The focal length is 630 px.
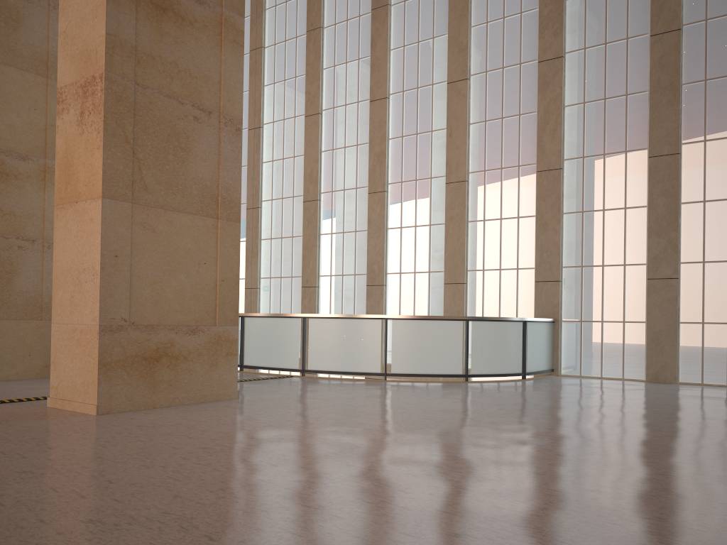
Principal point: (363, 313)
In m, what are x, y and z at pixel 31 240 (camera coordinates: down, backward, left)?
(-1.83, -15.79, 8.34)

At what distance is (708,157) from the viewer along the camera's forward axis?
17.3m

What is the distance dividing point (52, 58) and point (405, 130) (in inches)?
464

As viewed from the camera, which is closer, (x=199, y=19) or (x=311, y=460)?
(x=311, y=460)

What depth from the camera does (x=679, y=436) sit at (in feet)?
29.8

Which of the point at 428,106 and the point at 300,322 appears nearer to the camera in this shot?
the point at 428,106

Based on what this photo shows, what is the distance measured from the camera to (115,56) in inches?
407

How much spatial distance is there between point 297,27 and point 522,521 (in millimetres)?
25585

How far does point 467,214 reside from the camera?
21.5 meters

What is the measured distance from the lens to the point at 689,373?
17.4 m

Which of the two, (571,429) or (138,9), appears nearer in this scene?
(571,429)

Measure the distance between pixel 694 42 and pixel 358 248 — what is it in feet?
41.5

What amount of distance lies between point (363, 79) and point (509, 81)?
6.15 meters

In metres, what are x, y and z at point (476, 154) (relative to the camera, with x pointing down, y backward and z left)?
(-5.43, -21.40, -3.83)

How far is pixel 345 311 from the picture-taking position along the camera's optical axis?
24537 mm

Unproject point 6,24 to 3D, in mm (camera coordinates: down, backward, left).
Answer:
(-7034, -15275, 8674)

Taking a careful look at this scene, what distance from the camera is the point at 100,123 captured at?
1023cm

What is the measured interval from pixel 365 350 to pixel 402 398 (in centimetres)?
403

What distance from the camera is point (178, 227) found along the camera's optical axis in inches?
450

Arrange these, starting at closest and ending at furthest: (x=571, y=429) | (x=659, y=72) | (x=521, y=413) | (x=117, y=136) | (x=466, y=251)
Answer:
(x=571, y=429) → (x=117, y=136) → (x=521, y=413) → (x=659, y=72) → (x=466, y=251)

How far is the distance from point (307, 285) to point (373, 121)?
6.90 m

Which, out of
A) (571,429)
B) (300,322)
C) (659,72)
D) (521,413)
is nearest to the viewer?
(571,429)

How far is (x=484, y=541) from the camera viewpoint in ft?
15.0
